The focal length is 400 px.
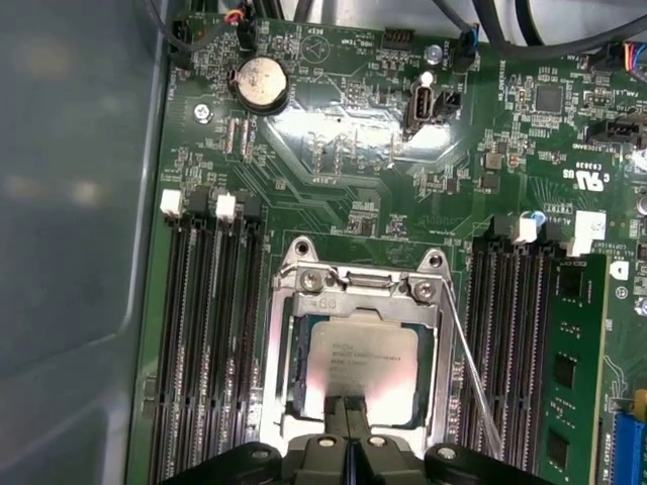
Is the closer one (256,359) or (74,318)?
(74,318)

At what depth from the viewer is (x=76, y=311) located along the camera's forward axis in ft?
0.400

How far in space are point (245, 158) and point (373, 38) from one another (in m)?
0.076

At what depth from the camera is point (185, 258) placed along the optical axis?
0.163 m

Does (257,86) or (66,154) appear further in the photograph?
(257,86)

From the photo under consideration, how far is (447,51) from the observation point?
0.564 feet

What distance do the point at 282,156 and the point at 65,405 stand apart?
11.7cm

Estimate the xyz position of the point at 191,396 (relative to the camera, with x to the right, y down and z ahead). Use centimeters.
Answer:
(-5.3, 6.1, 16.3)

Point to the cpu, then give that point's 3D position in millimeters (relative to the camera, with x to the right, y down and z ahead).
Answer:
(363, 357), at (16, 43, 160)

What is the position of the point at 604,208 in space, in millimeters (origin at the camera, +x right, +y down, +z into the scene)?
(122, -17, 172)

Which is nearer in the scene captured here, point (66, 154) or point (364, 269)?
point (66, 154)

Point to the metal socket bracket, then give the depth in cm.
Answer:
(357, 283), 16.2 cm

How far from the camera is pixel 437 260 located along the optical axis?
170 mm

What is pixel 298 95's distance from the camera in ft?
0.557

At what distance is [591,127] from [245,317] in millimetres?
170

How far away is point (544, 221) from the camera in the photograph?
0.161 meters

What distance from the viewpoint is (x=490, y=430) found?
0.165 m

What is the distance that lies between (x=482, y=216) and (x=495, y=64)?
67 millimetres

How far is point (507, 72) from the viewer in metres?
0.173
